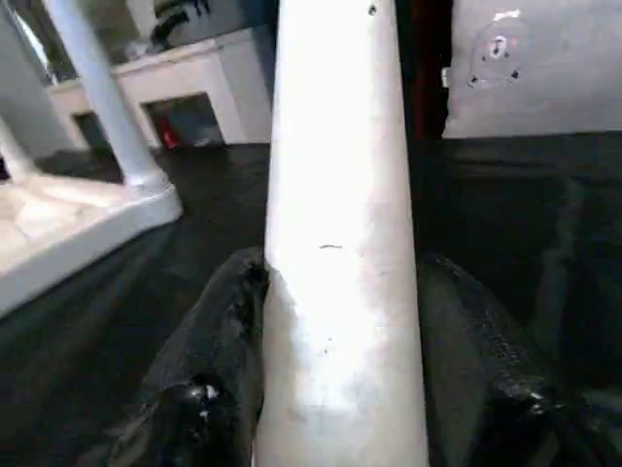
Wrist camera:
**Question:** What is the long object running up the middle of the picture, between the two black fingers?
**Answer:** A white pole or leg

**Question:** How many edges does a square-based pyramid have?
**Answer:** A square-based pyramid has eight edges.

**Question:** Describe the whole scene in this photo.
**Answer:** A long white pole-like piece stands out in the centre, between two black gripper fingers. Beneath is a dark surface, with a white piece of furniture with upright legs on the left. Pale structures and a light grey surface are in the blurry background.

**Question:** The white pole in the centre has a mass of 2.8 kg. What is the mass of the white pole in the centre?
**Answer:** 2.8 kg

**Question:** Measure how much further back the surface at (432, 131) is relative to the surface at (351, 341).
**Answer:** approx. 644 mm

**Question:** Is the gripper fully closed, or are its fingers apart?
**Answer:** Open, with its fingers apart

